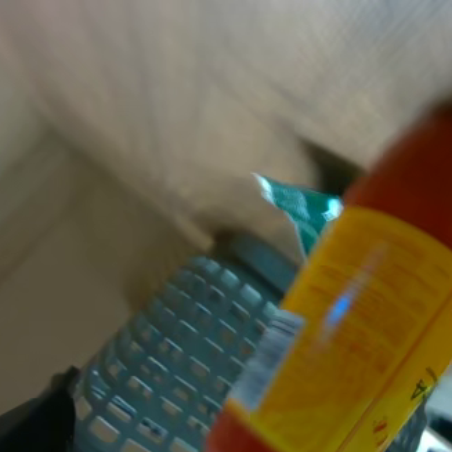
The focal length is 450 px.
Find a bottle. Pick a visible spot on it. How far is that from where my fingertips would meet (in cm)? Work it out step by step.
Where the fingertips would meet: pixel (289, 411), depth ≈ 9.5 cm
Bottle: pixel (422, 249), depth ≈ 12.6 cm
Ahead = object depth - fingertip depth = 12.6 - 9.5 = 3.1 cm
Right of the fingertips ≈ 3.7 cm
Down from the fingertips ≈ -3.4 cm
Total distance = √(ahead² + right² + down²) = √(3.1² + 3.7² + (-3.4)²) = 5.9 cm
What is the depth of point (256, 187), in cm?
34.1
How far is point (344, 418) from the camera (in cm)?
12.0
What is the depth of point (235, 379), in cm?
44.8
